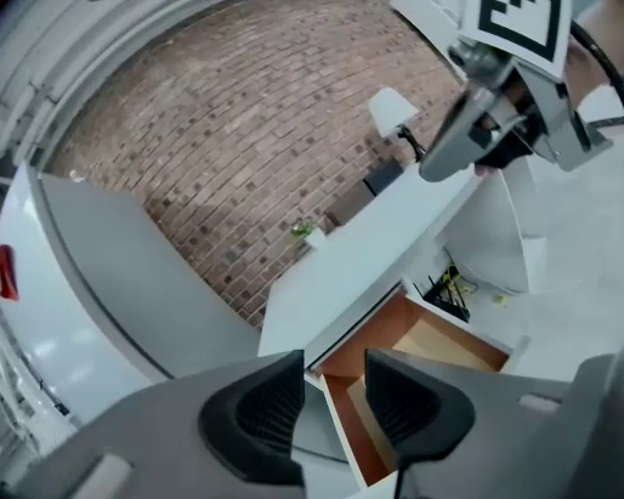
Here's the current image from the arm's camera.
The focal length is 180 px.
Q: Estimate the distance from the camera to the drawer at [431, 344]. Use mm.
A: Maybe 342 millimeters.
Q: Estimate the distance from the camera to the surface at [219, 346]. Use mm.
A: Maybe 520 millimeters.
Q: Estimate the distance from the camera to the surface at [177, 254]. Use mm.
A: Maybe 728 millimeters.
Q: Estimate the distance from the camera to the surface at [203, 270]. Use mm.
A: Maybe 825 millimeters.
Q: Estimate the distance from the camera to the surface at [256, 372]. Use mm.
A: Maybe 64 millimeters.
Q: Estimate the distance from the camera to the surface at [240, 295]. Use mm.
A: Maybe 861 millimeters.
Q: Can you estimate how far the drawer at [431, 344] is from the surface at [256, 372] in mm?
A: Close to 442 millimeters.
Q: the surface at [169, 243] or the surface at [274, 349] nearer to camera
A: It looks like the surface at [274, 349] is nearer.
